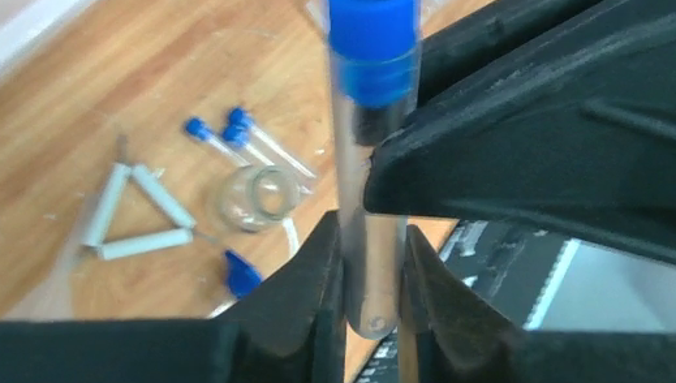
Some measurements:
Q1. If you measured straight from pixel (478, 199) to pixel (112, 151) with a ruler, what would you get (inches)?
A1. 13.1 inches

Q2. Need depth of pixel (478, 199) from the camera. Report lengths in inches.
A2. 3.7 inches

Q3. Please tell me the depth of pixel (504, 69) as seen from the camera. Report lengths in inches.
A3. 3.2 inches

